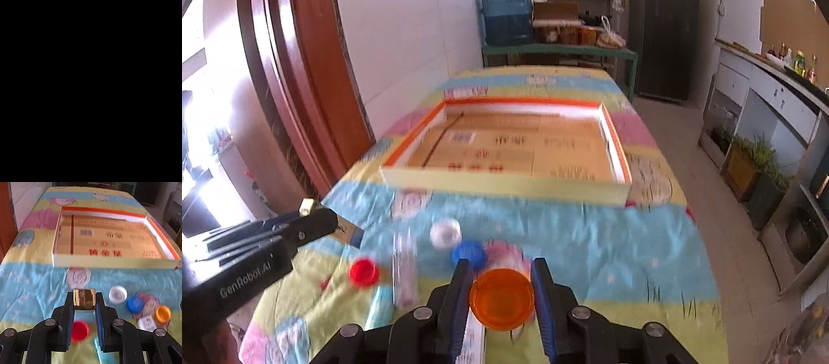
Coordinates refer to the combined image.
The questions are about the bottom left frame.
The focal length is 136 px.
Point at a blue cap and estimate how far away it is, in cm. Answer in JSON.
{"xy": [134, 303], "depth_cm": 20.9}
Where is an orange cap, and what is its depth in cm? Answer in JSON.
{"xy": [162, 313], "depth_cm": 20.4}
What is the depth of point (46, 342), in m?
0.06
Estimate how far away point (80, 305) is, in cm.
10.9
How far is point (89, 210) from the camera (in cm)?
41.9
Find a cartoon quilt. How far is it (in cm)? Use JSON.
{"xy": [35, 283], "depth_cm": 23.1}
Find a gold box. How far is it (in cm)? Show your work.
Position in the image: (84, 301)
Edges: (73, 299), (95, 299)
Apparent size = 95 - 73 = 22 px
Real size ≈ 1.9 cm
Depth = focal length · real size / apparent size = 136 · 1.9 / 22 = 11.7 cm
